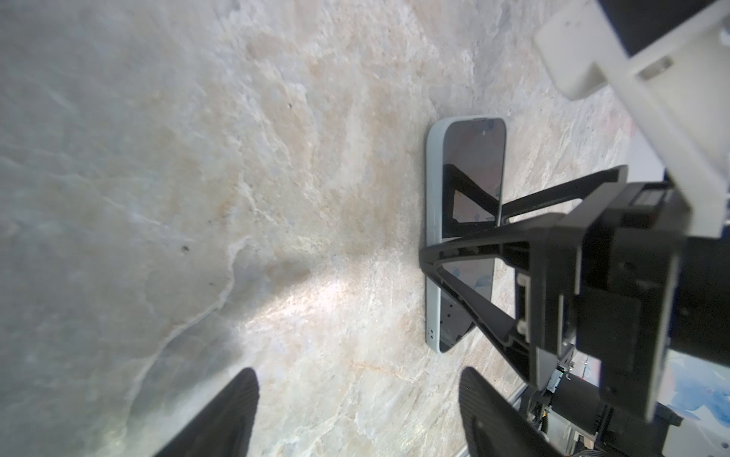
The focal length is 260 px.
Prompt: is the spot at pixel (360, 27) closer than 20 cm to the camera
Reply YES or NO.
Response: YES

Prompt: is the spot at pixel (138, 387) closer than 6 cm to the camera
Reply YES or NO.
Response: NO

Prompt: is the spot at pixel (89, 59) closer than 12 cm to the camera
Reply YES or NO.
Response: YES

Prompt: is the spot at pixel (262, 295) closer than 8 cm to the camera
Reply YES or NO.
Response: NO

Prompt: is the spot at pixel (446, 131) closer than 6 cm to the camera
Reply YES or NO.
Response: NO

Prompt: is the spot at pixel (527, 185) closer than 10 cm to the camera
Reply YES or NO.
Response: NO

